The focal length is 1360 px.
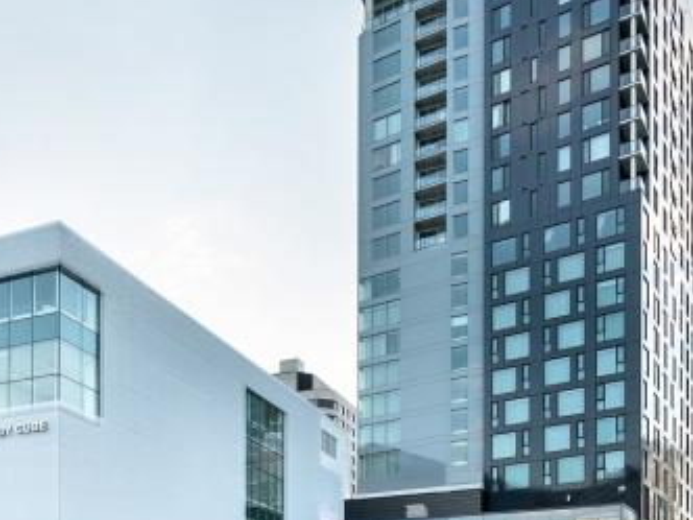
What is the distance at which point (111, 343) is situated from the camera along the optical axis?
59.5 metres

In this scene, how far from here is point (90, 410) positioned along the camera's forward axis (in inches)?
2280

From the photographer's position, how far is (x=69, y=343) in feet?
185

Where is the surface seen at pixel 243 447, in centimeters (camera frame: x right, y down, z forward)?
(-591, 1073, 7760)

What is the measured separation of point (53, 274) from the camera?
2219 inches

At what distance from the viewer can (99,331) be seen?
58.9 m

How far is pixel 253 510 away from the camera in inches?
3116

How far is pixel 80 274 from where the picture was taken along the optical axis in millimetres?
57516

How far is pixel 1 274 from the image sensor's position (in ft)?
188

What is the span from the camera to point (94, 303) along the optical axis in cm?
5906
